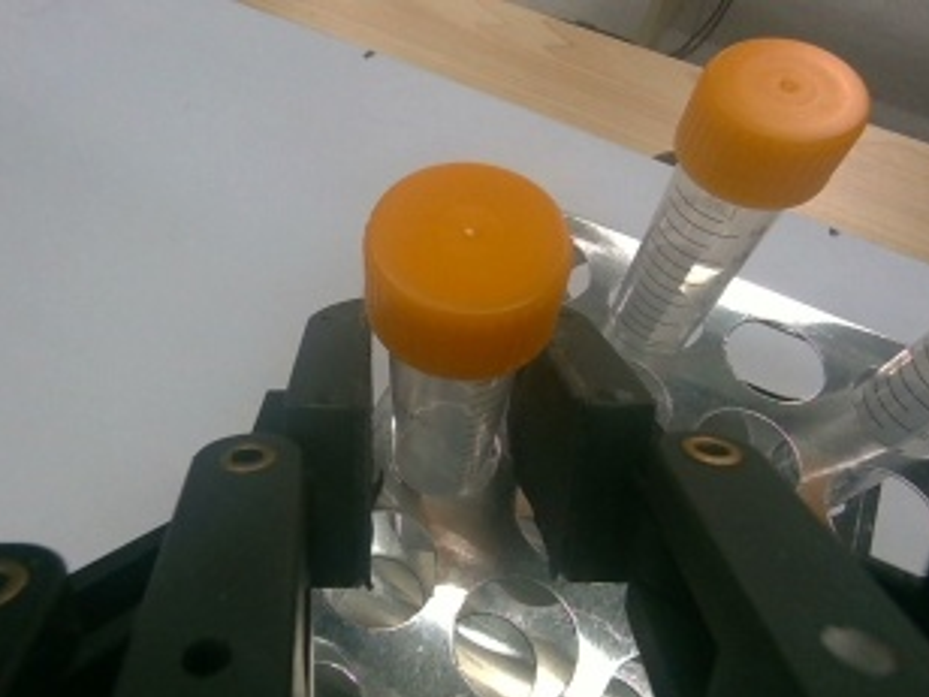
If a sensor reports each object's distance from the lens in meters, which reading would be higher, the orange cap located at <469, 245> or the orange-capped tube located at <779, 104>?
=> the orange-capped tube
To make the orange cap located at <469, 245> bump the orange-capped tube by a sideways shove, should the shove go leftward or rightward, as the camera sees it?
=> rightward
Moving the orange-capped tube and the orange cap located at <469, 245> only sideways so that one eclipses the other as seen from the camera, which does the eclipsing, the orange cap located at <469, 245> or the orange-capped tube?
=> the orange cap
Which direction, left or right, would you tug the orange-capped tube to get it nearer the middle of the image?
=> left
